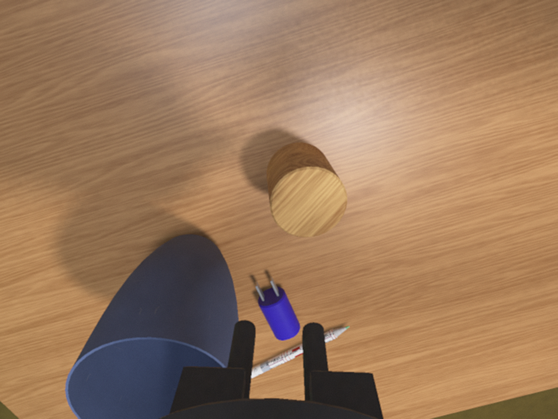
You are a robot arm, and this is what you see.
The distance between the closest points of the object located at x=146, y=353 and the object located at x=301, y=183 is 50 millimetres.
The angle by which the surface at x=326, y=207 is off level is 0°.
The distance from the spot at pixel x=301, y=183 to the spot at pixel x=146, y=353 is 156 millimetres.
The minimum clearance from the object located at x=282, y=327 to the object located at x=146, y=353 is 22 millimetres.
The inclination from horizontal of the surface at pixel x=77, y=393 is 90°.
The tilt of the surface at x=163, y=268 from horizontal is 84°.
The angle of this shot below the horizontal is 63°.
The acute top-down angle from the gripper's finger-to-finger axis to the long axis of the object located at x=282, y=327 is 69°.
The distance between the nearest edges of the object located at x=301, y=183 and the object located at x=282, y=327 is 64 millimetres.
